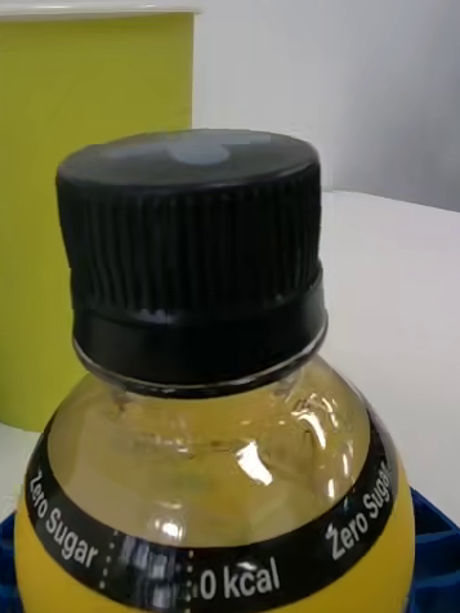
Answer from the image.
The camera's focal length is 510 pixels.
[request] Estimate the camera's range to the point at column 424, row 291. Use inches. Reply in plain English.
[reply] The point at column 424, row 291 appears at a camera distance of 17.8 inches.
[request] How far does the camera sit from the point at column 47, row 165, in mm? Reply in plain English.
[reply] The estimated depth of the point at column 47, row 165 from the camera is 231 millimetres.
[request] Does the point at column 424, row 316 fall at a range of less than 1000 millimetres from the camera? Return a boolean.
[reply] True
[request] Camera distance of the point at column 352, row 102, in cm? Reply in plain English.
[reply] The depth of the point at column 352, row 102 is 64.5 centimetres.
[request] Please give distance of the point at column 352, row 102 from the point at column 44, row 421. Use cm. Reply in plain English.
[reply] The point at column 352, row 102 and the point at column 44, row 421 are 54.2 centimetres apart.
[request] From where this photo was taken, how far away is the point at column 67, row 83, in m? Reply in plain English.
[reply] Along the camera's viewing axis, the point at column 67, row 83 is 0.217 metres out.
